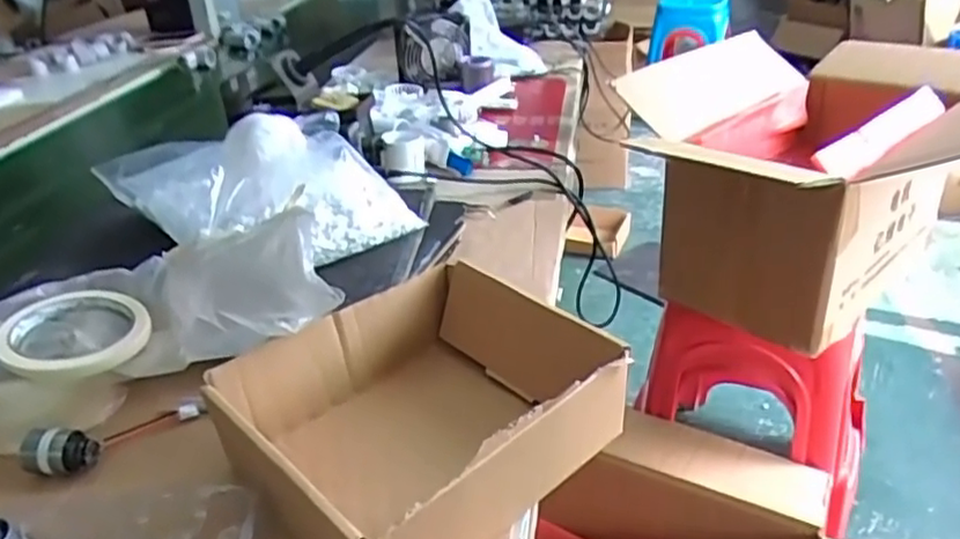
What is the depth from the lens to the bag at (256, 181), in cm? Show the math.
Edges: (92, 168), (424, 225)
Physical size across the line of sight ≈ 29.0 cm
Size in pixels = √((424 − 92)² + (225 − 168)²) = 337 px
Focal length ≈ 710 px
Distance = focal length × physical size ÷ size in pixels = 710 × 29.0 ÷ 337 = 61.1 cm
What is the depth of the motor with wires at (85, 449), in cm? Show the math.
Edges: (20, 447), (205, 413)
Physical size across the line of sight ≈ 12.9 cm
Size in pixels = √((205 − 20)² + (447 − 413)²) = 188 px
Distance = focal length × physical size ÷ size in pixels = 710 × 12.9 ÷ 188 = 48.7 cm
